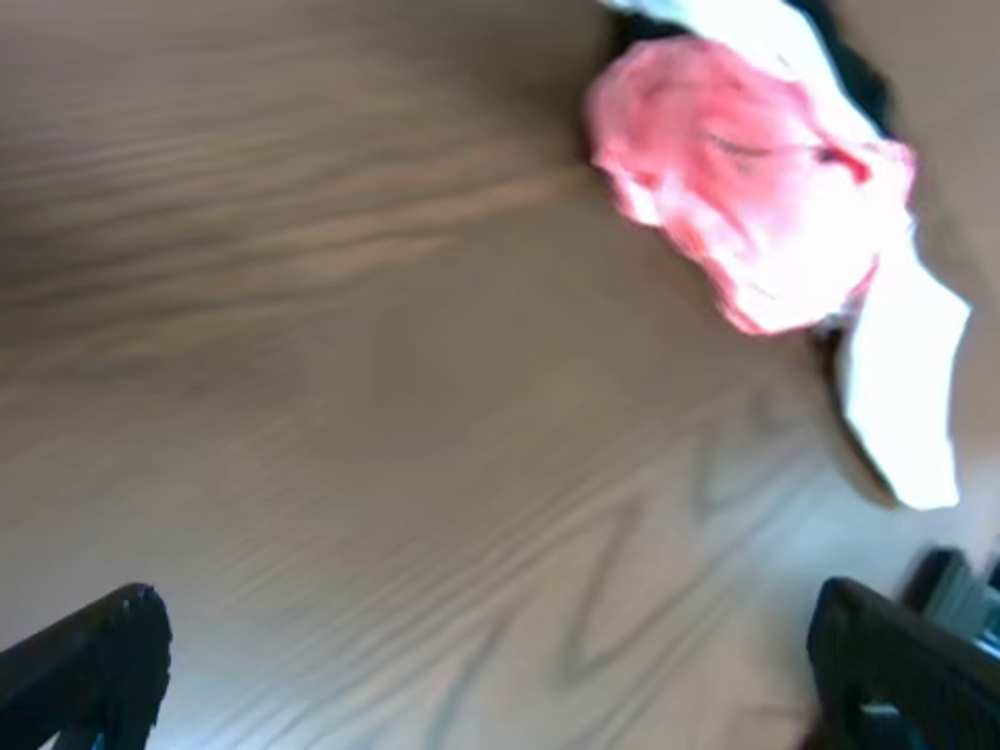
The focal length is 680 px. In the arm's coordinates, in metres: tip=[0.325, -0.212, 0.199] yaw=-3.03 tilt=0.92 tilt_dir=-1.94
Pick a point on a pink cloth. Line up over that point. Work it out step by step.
Pink cloth: at (746, 167)
Going straight down, the gripper lands at: (194, 604)
Offset right in the image ~ 0.286 m
Offset up in the image ~ 0.270 m
Image right, in the arm's axes = (cos(yaw), sin(yaw)) = (cos(-3.03), sin(-3.03)) = (-0.994, -0.111)
Image up, in the arm's axes = (-sin(yaw), cos(yaw)) = (0.111, -0.994)
Move = offset right * image right + offset up * image up = 0.286 * (-0.994, -0.111) + 0.270 * (0.111, -0.994) = (-0.254, -0.300) m
New position = tip + move = (0.325, -0.212) + (-0.254, -0.300) = (0.071, -0.512) m
Distance to move = sqrt((-0.254)**2 + (-0.300)**2) = 0.393 m
Lined up already (within 0.02 m)? 0.393 >= 0.02, so no
